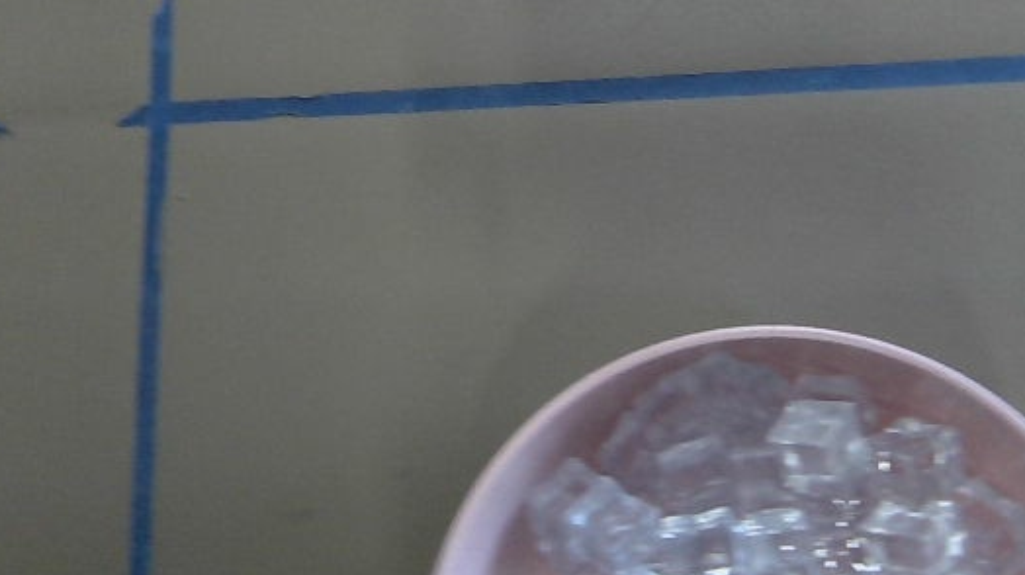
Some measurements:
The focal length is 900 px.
> Am I right that the ice at <814, 435> is wider than 1.2 cm? Yes or no?
yes
